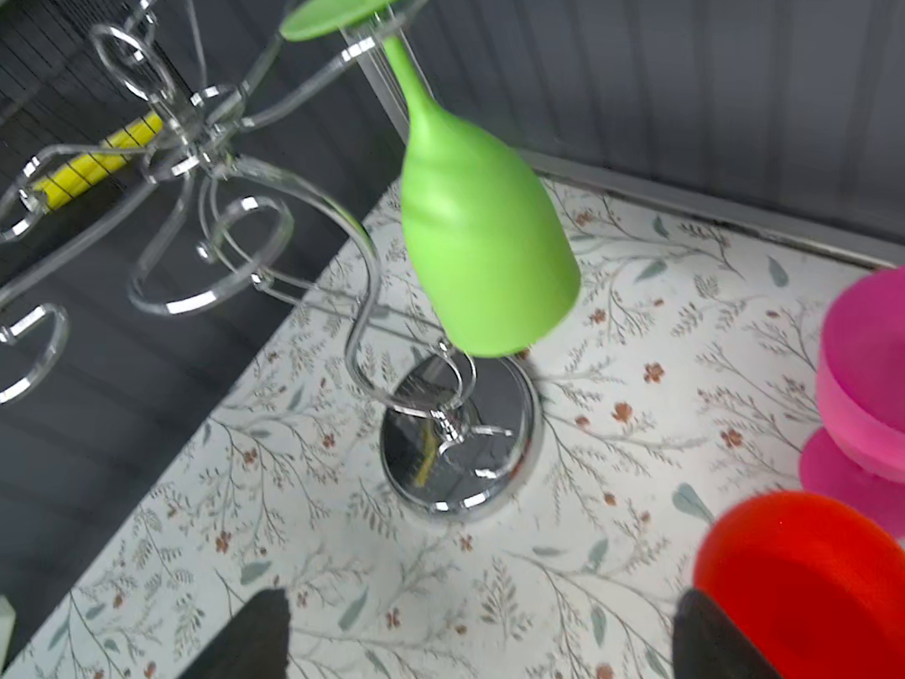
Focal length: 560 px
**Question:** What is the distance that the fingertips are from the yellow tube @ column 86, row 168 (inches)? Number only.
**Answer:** 15.3

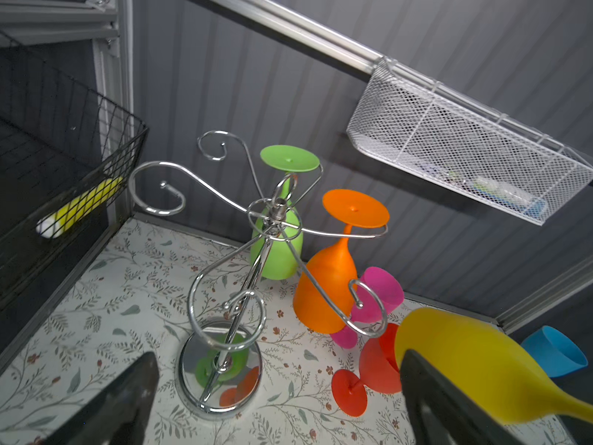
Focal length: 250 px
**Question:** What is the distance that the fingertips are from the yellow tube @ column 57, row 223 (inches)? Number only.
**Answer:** 8.0

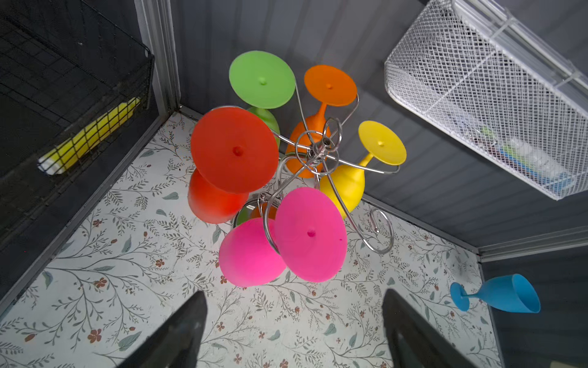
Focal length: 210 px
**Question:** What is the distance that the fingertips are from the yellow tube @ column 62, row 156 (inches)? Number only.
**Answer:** 8.6

